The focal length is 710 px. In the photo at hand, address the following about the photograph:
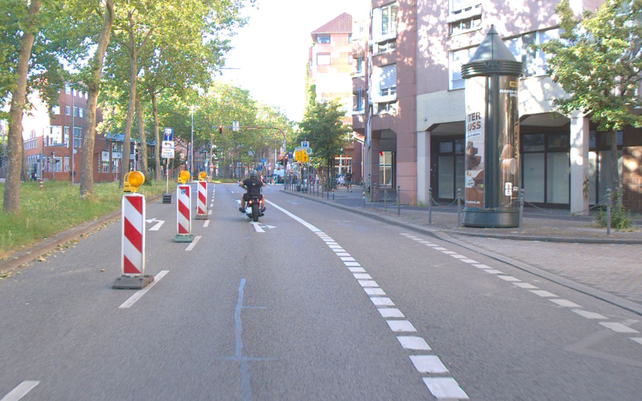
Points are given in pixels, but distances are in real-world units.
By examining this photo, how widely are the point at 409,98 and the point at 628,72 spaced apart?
1416 centimetres

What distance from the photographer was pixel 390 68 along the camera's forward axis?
3291cm

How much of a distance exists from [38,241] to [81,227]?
154 inches

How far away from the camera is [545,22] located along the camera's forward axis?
24525mm

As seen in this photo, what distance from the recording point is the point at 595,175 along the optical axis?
26791 mm

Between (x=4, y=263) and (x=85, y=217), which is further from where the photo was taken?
(x=85, y=217)

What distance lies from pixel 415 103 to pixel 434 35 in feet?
9.50

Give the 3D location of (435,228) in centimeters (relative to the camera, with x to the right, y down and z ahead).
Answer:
(317, 74, 1970)

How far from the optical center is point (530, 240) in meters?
16.9

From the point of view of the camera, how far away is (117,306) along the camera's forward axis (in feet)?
27.0

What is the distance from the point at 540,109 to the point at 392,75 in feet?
29.8

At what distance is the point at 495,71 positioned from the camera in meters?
19.2

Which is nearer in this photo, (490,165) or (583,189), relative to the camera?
(490,165)

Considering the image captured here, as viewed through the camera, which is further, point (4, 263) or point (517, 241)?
point (517, 241)

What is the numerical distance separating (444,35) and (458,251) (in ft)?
54.9

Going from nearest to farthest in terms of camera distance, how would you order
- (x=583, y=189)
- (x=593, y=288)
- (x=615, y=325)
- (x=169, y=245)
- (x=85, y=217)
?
(x=615, y=325), (x=593, y=288), (x=169, y=245), (x=85, y=217), (x=583, y=189)

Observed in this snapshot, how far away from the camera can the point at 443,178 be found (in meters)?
34.0

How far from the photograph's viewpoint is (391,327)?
288 inches

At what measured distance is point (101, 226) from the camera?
19096 millimetres

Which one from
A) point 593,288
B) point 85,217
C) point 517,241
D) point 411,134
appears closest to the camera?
point 593,288

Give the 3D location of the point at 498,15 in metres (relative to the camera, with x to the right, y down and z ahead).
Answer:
(6.75, -6.73, 26.87)

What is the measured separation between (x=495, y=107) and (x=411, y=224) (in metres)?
4.36

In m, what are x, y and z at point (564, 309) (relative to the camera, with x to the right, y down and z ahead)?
(2.91, 1.24, 8.63)
